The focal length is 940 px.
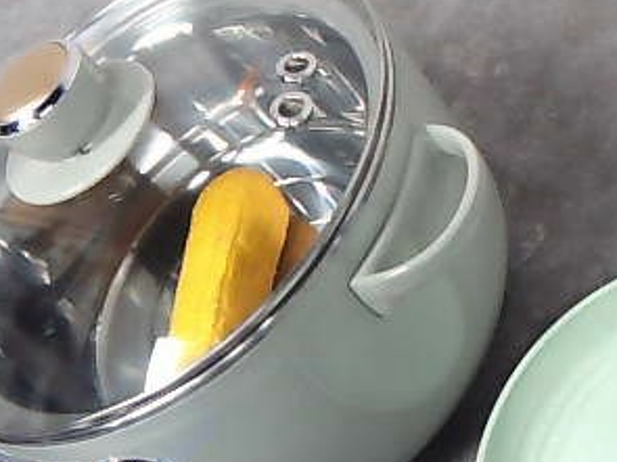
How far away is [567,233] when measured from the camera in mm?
453

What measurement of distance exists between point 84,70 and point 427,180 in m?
0.14

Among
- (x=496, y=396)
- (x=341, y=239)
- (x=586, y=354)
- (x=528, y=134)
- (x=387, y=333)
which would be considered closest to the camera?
(x=341, y=239)

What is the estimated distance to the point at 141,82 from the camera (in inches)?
15.66

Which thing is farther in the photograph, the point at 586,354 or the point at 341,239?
the point at 586,354

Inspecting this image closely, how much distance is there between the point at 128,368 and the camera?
48.5 cm

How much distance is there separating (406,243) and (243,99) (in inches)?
7.22

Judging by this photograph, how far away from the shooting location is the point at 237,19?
480 mm

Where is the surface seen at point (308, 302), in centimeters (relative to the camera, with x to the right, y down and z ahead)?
(0.0, 2.5, 33.3)

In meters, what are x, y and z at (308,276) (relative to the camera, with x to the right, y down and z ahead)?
(0.000, 0.016, 0.332)

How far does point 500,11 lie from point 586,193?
161 millimetres

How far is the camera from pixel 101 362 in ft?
1.60

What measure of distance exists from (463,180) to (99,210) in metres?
0.22

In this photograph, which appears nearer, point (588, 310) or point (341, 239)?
point (341, 239)

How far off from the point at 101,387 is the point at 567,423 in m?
0.23

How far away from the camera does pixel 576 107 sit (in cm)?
49.6

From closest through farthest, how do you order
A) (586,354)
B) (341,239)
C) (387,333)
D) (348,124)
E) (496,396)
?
(341,239) < (387,333) < (586,354) < (496,396) < (348,124)

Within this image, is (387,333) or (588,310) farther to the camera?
(588,310)

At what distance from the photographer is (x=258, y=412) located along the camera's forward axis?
34.7 centimetres

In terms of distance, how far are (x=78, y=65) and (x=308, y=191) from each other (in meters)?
0.16

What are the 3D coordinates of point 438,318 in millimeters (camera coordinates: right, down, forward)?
(51, 35, 373)

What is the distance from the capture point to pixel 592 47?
515 millimetres

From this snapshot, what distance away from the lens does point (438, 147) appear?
0.36 m
